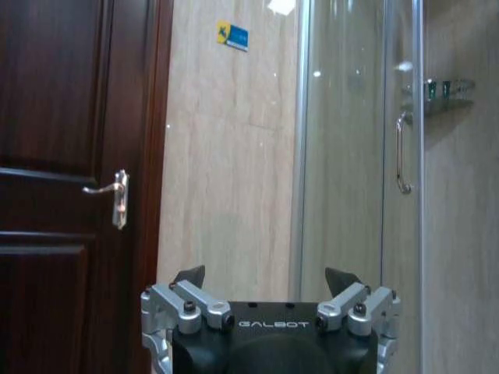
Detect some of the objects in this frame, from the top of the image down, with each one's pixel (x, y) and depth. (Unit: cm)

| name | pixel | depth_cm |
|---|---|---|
| blue and yellow sticker | [231, 35] | 91.6 |
| dark brown wooden door | [83, 82] | 79.6 |
| small green glass | [446, 86] | 126.2 |
| small green glass | [432, 86] | 129.0 |
| glass corner shelf | [440, 96] | 126.5 |
| glass shower door | [358, 195] | 74.8 |

